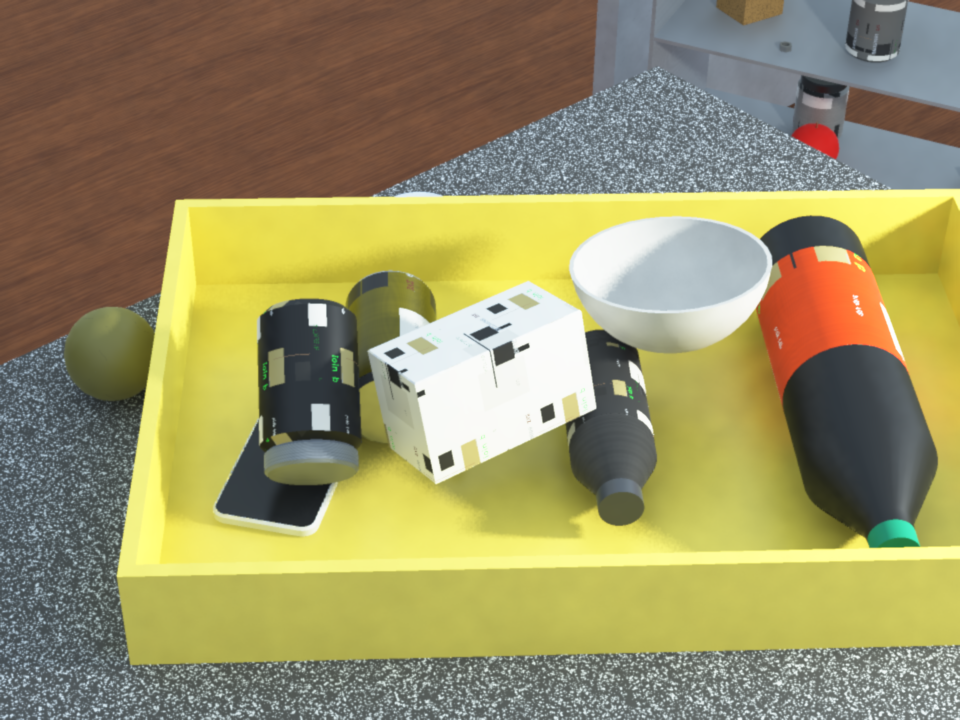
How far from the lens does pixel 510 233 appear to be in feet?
4.624

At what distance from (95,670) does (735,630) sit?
390 mm

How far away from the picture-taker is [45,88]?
3.400 metres

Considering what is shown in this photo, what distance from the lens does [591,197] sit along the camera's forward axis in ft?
4.589

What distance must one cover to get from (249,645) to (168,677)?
2.06 inches

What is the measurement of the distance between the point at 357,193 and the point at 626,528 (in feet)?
6.499

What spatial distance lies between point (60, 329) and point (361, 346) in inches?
65.30

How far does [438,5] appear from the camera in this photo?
144.73 inches

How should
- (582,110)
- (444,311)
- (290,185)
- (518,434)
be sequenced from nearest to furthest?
(518,434) → (444,311) → (582,110) → (290,185)

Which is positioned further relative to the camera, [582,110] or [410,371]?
[582,110]

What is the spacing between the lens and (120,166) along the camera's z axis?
3192 millimetres

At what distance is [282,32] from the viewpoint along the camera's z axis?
3.580 metres

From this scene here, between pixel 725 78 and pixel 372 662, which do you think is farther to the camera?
pixel 725 78

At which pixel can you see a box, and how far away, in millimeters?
(483, 380), 1169 millimeters

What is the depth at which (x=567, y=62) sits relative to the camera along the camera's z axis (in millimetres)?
3500

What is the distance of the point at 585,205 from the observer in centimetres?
139.6

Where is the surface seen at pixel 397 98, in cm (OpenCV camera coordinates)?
(-15.1, -48.0, 338.7)

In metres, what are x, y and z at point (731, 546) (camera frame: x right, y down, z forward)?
(0.164, 0.122, 1.205)
